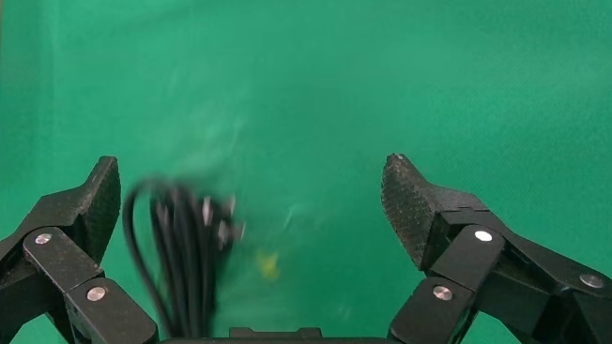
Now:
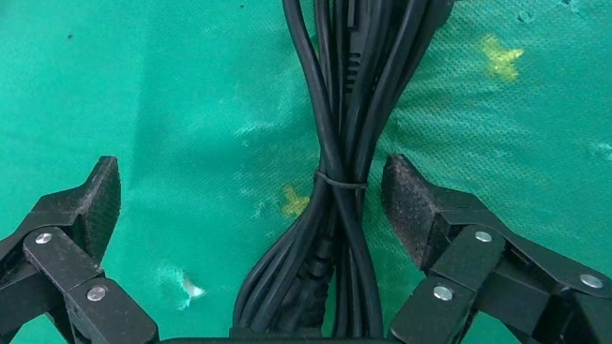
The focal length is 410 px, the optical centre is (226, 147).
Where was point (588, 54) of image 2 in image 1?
[316, 226]
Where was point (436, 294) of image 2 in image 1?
on the gripper
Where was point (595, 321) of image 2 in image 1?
on the gripper
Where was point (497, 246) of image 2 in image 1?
on the gripper
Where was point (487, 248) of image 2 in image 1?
on the gripper
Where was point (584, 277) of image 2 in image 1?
on the gripper
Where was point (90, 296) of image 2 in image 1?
on the gripper
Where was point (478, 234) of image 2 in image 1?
on the gripper
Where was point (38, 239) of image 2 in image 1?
on the gripper
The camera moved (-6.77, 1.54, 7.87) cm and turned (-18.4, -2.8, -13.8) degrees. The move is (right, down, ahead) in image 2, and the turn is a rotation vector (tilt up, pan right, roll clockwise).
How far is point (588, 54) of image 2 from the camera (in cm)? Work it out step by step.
Same point in image 1: (316, 226)
Lens distortion: small
Corrected for the turn = (316, 226) rotated by (18.4, 2.8, 13.8) degrees = (330, 116)
Shift in x = 330 - 588 = -258 px
Pixels from centre = 330 - 226 = 104 px
Depth = (focal length * move right - pixels from centre * move ahead) / shift = (410 * (-6.77) - 104 * 7.87) / (-258) = (-2775.7 - 818.48) / (-258) = -3594.18 / (-258) = 13.9 cm
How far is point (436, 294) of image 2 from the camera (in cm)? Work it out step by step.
Same point in image 1: it moves with the camera, so can't triangulate
Estimated depth ~ 8.3 cm
